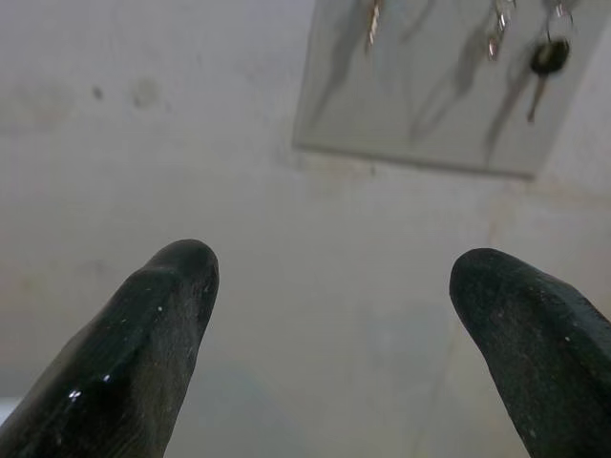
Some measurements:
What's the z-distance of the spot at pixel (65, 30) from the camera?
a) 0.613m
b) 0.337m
b) 0.337m
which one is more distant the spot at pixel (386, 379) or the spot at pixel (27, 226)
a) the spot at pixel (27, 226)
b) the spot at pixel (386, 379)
b) the spot at pixel (386, 379)
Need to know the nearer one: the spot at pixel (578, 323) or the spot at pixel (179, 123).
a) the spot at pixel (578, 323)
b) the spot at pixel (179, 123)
a) the spot at pixel (578, 323)
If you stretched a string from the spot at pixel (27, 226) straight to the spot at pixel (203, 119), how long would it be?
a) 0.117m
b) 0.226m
b) 0.226m
